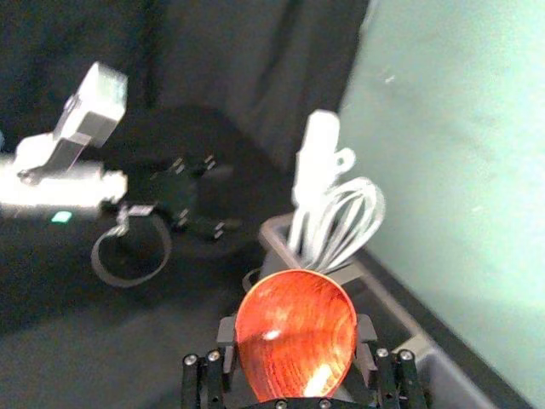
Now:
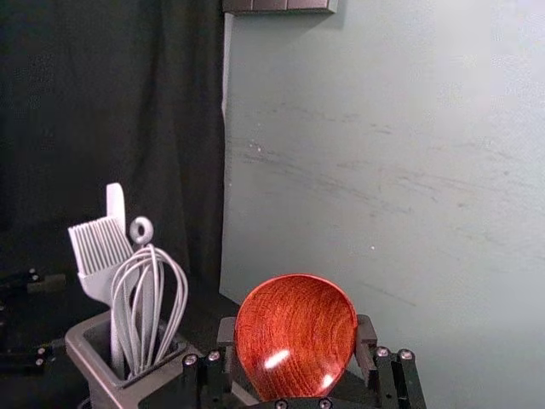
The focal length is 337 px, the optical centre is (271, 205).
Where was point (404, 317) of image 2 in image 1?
[485, 278]
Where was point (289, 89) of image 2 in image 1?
[447, 19]
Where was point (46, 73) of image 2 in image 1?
out of view
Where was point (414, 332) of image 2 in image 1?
[489, 294]
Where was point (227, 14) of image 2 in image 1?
out of view
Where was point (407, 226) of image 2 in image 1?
[526, 197]
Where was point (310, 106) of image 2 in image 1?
[465, 46]
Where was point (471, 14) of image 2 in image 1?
out of view
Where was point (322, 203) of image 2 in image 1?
[439, 151]
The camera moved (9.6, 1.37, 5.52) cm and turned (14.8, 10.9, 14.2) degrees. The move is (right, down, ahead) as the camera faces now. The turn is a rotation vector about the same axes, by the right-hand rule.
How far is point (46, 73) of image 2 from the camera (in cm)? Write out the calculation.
Match in image 1: out of view, so can't triangulate
Estimated depth ≈ 64.1 cm
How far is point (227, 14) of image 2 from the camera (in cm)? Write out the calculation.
Match in image 1: out of view, so can't triangulate
Estimated depth ≈ 77.9 cm
